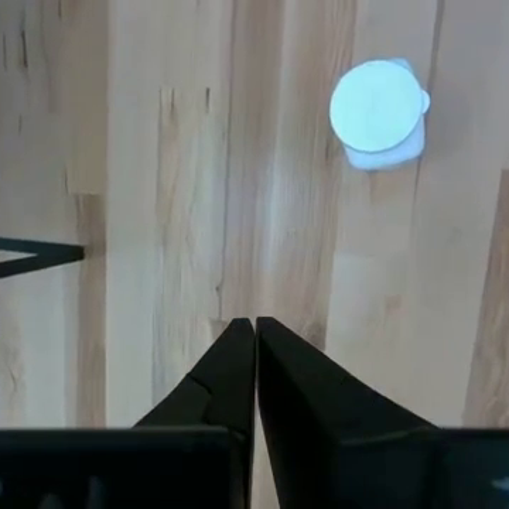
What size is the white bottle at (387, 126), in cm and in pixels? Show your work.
Actual size ≈ 4.8 cm
Edge pixels: (358, 67), (405, 160)
Size in pixels = √((405 - 358)² + (160 - 67)²) = 104 px
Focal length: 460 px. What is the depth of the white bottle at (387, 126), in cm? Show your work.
Depth = focal length × actual size / size in pixels = 460 × 4.8 / 104 = 21.2 cm
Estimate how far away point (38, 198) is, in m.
0.381
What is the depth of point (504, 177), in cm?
25.4
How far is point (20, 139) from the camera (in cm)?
37.9
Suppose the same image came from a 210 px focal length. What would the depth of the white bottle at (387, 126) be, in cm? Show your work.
Depth = focal length × actual size / size in pixels = 210 × 4.8 / 104 = 9.7 cm
